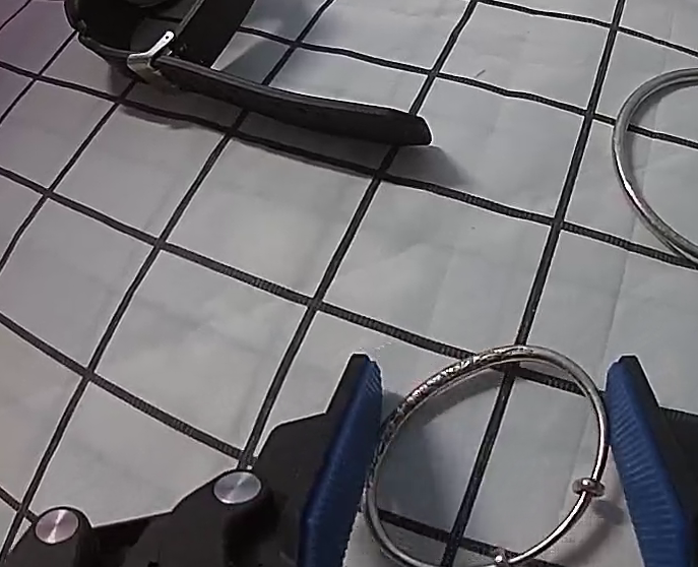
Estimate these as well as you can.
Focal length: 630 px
Could you estimate how far the point at [683, 267] is from the camera? Use a full sentence.
In this image, the depth of the point at [683, 267] is roughly 5.2 inches.

Work out how far the point at [302, 271] is from the camera's viewpoint. Use a full sentence.
The z-distance from the camera to the point at [302, 271] is 5.9 inches.

Looking at this photo, what's the depth of the point at [73, 326]? Use a full sentence.
The distance between the lens and the point at [73, 326] is 5.9 inches.

What's the as-the-crow-flies distance from the point at [496, 200] to the point at [683, 267]? Use a full sentence.
Measured point to point, the point at [496, 200] and the point at [683, 267] are 1.9 inches apart.

Distance between the point at [302, 271] and the point at [76, 307] please
Use a full sentence.
From the point at [302, 271] to the point at [76, 307] it is 2.5 inches.

How far does the camera sit from the point at [76, 307]? Use a full sentence.
The camera depth at the point at [76, 307] is 6.0 inches.

Can you estimate how far the point at [538, 129] is from the point at [73, 326]? Use a full sentence.
Measured point to point, the point at [73, 326] and the point at [538, 129] are 5.3 inches apart.

the depth at the point at [387, 209]? Use a full sentence.
The point at [387, 209] has a depth from the camera of 6.0 inches.

